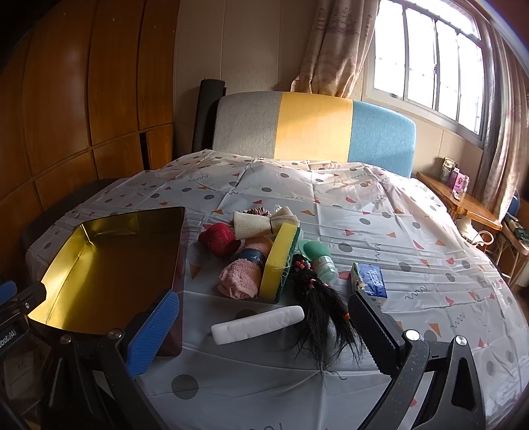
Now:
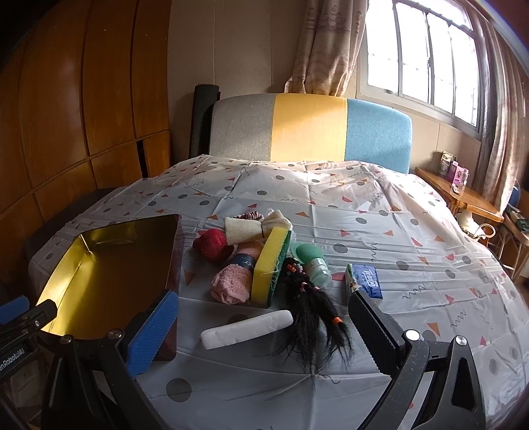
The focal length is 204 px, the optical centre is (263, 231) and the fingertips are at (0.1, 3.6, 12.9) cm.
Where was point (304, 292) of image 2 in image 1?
[313, 289]
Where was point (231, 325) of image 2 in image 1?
[243, 319]
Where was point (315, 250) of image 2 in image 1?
[322, 248]
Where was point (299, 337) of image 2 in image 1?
[312, 332]
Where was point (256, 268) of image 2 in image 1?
[267, 263]
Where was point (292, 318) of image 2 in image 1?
[304, 314]
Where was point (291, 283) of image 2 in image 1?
[299, 279]
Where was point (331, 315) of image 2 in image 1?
[342, 311]
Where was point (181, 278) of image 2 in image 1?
[186, 271]
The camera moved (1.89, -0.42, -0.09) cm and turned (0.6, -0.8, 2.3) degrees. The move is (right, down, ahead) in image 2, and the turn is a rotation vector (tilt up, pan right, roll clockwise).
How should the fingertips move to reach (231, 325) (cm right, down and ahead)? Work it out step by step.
In image 1: (243, 319)
Lens distortion: too large to triangulate
Depth by eye ≈ 19.0 cm
Right of the camera ≈ -3.2 cm
Down from the camera ≈ 9.6 cm
From the fingertips = (right, down, depth) - fingertips = (-3.2, 9.6, 19.0) - (0.1, 3.6, 12.9) = (-3.3, 6.0, 6.1) cm
Is that point where the fingertips would close? no
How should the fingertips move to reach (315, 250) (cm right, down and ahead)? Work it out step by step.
In image 1: (322, 248)
Lens distortion: too large to triangulate
Depth by eye ≈ 32.9 cm
Right of the camera ≈ 8.6 cm
Down from the camera ≈ 3.3 cm
From the fingertips = (right, down, depth) - fingertips = (8.6, 3.3, 32.9) - (0.1, 3.6, 12.9) = (8.5, -0.3, 20.0) cm
Is that point where the fingertips would close? no
